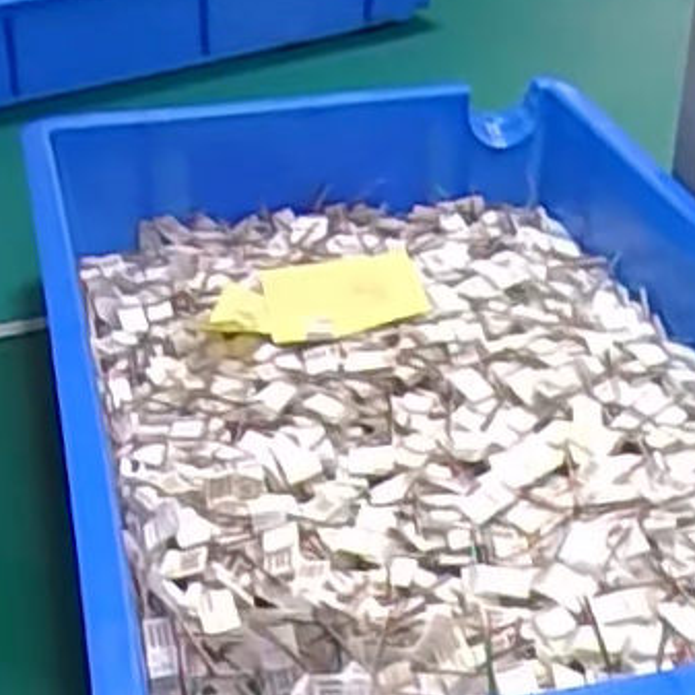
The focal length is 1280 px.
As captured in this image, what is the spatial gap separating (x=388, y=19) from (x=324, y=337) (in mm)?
506

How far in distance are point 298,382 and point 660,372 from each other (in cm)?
15.0

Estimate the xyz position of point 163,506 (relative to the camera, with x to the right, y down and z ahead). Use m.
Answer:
(-0.062, 0.054, 0.430)

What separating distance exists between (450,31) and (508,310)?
51.3 centimetres

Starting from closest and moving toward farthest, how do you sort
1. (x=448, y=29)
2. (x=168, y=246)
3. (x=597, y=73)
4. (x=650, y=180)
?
(x=650, y=180) < (x=168, y=246) < (x=448, y=29) < (x=597, y=73)

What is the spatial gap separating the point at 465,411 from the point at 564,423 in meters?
0.04

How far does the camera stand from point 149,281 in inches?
24.31

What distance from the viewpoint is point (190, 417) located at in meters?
0.50

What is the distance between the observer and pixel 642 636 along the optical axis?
394mm

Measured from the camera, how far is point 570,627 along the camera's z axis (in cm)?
40.4

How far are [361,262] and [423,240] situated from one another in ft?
0.19

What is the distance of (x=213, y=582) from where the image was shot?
40.2 centimetres

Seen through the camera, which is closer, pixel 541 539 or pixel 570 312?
pixel 541 539

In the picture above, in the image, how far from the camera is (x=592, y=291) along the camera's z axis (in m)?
0.60

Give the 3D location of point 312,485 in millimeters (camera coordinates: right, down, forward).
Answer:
(-13, 51, 475)

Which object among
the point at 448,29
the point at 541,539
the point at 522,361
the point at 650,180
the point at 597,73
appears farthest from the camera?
the point at 597,73

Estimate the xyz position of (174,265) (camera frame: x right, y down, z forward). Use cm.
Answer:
(-8.5, -4.0, 63.2)

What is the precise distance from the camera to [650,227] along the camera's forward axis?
0.61 metres

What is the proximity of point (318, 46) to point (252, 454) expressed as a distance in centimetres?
55.5

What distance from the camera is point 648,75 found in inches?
44.68

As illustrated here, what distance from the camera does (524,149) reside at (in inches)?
27.81

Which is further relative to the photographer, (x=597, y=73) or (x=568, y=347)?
(x=597, y=73)

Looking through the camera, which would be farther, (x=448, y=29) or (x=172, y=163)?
(x=448, y=29)
